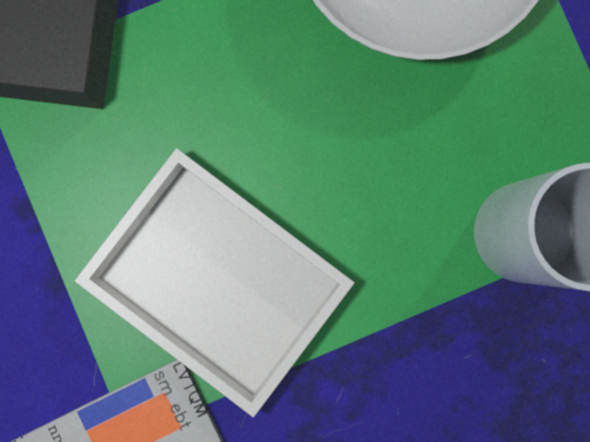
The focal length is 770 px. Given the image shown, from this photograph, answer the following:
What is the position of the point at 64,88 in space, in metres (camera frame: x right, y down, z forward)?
(-0.141, -0.081, 0.470)

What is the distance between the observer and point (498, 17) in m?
0.509

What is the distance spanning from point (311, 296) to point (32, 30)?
0.246 m

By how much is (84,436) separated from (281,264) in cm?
17.1

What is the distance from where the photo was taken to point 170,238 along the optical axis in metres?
0.519

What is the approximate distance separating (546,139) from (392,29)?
12.9 centimetres

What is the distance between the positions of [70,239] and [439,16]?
0.292 meters

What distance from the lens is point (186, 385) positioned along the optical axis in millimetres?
507

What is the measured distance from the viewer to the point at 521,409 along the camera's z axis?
0.524 meters

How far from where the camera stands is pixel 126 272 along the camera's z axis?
1.697ft

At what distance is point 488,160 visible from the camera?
0.530 meters

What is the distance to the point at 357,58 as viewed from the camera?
531mm

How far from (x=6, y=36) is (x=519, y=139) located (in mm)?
340

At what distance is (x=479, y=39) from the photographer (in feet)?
1.638

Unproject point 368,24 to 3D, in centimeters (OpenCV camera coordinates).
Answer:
(4.9, -13.1, 51.7)

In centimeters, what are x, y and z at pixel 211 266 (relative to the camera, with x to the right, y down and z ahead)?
(-5.6, 3.0, 51.9)

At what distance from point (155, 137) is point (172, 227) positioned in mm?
63

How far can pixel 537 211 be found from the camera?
0.526m
